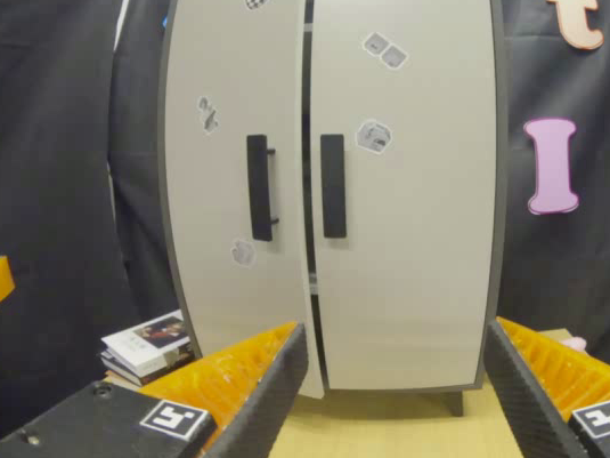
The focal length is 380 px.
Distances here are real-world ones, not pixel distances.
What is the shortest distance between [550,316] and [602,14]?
1.168 m

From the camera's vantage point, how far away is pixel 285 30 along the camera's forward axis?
1.347 ft

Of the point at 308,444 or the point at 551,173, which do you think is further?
the point at 551,173

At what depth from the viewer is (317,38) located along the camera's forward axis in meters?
0.402

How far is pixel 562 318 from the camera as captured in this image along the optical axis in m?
0.936

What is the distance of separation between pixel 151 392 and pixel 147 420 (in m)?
0.023

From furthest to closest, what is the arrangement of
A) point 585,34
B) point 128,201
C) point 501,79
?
point 128,201 → point 585,34 → point 501,79

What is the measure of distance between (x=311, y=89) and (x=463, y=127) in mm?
199

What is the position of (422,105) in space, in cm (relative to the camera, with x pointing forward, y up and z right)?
(40.5, 17.1, 14.0)

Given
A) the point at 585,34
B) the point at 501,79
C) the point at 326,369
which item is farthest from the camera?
the point at 585,34

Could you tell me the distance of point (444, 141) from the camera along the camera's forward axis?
1.356 feet

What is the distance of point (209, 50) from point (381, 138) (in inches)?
11.58

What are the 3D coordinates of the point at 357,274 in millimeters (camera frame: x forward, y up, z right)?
(477, -69, 68)

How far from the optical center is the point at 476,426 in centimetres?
54.1

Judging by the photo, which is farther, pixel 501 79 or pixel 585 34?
pixel 585 34

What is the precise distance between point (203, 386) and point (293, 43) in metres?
0.443

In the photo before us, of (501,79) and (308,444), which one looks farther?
(308,444)

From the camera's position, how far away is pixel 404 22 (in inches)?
14.91

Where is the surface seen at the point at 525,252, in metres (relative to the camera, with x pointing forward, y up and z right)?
(0.932, -0.098, 0.640)

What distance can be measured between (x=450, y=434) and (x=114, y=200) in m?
1.273

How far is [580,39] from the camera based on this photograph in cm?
72.3

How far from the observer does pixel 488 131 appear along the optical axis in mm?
404

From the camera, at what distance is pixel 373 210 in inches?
17.68
